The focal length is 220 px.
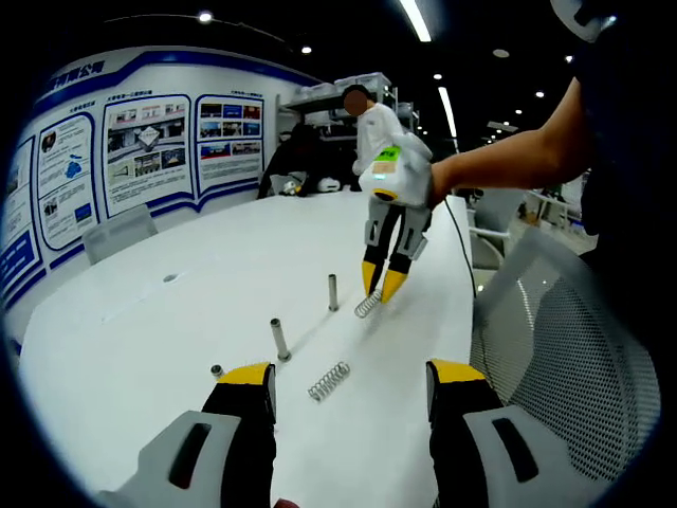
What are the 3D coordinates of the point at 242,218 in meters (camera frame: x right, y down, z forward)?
(-0.433, -0.175, 0.865)

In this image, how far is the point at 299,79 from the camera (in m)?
2.371

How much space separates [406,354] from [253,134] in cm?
270.2

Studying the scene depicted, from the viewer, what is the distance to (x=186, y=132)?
1449mm

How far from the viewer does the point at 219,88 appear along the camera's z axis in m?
1.516

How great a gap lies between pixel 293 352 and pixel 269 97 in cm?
293.3

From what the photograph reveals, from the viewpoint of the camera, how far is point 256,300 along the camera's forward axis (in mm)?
355

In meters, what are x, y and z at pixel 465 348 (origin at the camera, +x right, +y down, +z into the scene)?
(0.159, 0.117, 0.250)

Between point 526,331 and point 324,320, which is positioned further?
point 324,320

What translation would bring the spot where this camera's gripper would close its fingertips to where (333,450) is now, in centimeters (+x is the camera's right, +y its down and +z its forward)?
(-1.4, 11.0, 3.0)

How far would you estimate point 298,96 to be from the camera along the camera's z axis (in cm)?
222.8

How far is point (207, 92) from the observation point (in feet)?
4.702

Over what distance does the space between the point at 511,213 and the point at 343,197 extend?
0.957 metres

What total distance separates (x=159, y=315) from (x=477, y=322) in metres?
0.551

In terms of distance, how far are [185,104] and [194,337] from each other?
7.437ft

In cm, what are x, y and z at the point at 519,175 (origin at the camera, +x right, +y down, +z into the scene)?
(24.8, -12.1, 23.1)

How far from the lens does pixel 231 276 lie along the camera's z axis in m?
0.423

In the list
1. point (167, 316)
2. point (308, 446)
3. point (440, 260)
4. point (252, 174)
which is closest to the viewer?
point (308, 446)

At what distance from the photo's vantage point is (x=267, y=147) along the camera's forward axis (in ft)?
7.792

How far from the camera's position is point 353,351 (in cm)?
26.0

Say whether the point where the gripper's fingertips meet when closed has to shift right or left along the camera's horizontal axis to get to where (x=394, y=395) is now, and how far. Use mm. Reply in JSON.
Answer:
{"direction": "right", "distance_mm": 47}

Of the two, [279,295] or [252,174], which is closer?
[279,295]

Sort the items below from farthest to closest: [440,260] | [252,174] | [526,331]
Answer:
[252,174] > [440,260] > [526,331]

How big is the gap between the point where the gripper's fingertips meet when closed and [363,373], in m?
0.135

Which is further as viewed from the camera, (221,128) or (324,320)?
(221,128)

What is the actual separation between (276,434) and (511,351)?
283 millimetres

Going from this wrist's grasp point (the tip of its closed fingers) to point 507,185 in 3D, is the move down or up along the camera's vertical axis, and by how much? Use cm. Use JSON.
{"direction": "up", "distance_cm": 16.9}
